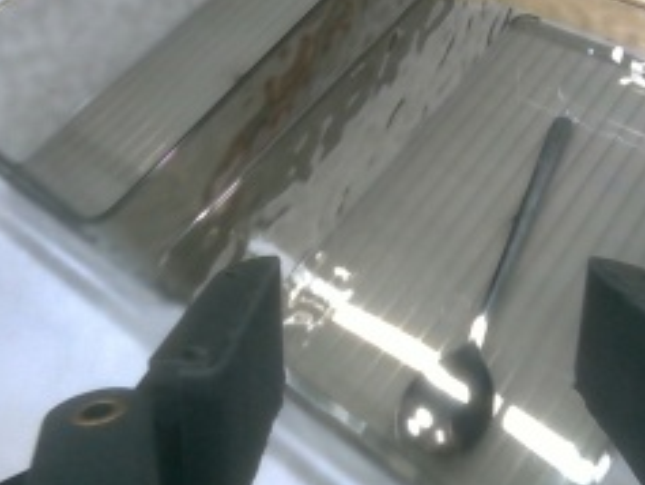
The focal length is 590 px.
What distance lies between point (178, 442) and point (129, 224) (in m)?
0.178

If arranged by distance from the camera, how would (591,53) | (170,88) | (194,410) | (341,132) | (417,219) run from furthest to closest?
(170,88) → (591,53) → (417,219) → (341,132) → (194,410)

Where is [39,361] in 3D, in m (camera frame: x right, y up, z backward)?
(-0.134, -0.057, -0.292)

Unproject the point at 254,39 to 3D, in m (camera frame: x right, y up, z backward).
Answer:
(-0.042, 0.127, -0.379)

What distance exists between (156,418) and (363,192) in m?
0.238

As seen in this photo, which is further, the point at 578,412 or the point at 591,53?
the point at 591,53

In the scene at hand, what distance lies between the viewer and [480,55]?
13.01 inches

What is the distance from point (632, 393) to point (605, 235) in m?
0.203

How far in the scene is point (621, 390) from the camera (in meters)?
0.083

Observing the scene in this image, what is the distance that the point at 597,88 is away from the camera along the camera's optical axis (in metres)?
0.305

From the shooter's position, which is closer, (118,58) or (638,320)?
(638,320)

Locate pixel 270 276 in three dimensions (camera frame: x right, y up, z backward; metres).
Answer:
(-0.008, -0.005, -0.095)

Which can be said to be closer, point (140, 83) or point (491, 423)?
point (491, 423)

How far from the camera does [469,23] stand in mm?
303

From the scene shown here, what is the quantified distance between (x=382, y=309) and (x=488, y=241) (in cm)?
6.0

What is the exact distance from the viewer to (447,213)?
0.285 meters

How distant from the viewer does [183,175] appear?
0.812ft

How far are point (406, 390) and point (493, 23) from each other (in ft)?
0.700

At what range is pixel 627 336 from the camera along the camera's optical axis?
82mm

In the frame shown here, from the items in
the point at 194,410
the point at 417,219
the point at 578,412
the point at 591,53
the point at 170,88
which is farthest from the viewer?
the point at 170,88

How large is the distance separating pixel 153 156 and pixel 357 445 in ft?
0.655

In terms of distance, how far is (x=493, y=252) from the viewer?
0.270 metres

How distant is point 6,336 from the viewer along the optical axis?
0.303 m
